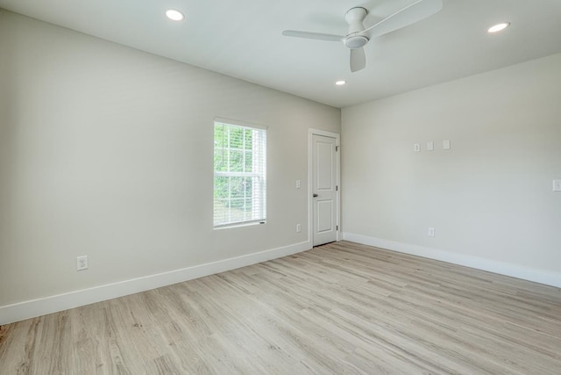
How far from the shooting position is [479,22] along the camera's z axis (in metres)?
2.28

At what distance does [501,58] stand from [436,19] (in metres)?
1.44

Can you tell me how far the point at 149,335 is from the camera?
1983 millimetres

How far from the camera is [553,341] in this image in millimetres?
1894

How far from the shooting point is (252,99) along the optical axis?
12.1 feet

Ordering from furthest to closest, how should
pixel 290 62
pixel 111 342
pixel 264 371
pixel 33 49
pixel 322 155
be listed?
pixel 322 155 > pixel 290 62 > pixel 33 49 > pixel 111 342 > pixel 264 371

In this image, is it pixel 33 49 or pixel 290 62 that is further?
pixel 290 62

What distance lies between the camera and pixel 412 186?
411 centimetres

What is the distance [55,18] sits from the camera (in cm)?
223

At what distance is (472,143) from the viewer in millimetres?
3492

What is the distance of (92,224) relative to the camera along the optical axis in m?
2.49

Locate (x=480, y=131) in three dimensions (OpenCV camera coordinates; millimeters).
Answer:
(2766, -775, 3418)

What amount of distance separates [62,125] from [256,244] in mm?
2649

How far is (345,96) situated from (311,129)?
809mm

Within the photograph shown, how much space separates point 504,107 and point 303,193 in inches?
118

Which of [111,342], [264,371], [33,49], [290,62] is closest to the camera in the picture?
[264,371]

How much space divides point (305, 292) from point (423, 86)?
140 inches

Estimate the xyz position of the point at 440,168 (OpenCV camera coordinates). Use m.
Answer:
(2.45, -0.30, 3.79)

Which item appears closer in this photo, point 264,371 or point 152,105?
point 264,371

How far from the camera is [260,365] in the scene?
1.65m

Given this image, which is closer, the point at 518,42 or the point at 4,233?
the point at 4,233

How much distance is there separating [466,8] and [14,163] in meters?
4.11

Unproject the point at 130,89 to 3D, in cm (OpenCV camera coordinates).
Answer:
(-165, -107, 271)
